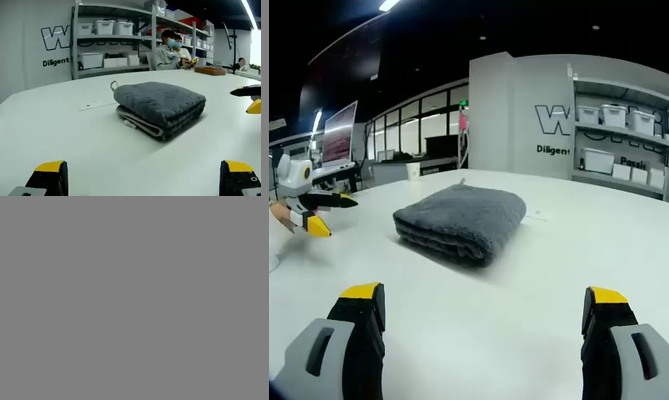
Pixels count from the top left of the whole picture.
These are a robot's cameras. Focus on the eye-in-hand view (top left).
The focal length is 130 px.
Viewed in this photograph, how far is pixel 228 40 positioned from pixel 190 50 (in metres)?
2.427

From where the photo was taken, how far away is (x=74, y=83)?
77.9 cm

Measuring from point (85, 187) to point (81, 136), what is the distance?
0.126 m

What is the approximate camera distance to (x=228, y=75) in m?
1.312

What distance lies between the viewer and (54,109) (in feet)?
1.245

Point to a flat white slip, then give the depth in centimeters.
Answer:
(97,105), 39.8 centimeters

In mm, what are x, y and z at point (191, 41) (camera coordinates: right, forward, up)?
(1667, 3201, 1629)

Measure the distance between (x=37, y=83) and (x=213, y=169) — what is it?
2709 mm

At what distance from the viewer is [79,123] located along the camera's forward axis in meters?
0.292

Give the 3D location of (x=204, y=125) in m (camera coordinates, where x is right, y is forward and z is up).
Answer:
(0.167, 0.259, -0.062)

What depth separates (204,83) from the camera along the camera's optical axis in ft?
2.329

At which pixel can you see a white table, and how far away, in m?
(128, 192), 0.126 m

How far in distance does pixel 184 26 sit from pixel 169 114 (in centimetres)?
364.0

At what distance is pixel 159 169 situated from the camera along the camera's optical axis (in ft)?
0.520

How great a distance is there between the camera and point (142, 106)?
0.240m

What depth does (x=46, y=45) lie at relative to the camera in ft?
6.428

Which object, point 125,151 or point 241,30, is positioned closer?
point 125,151

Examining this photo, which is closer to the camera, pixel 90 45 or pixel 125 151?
pixel 125 151

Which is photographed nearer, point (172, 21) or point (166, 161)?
point (166, 161)
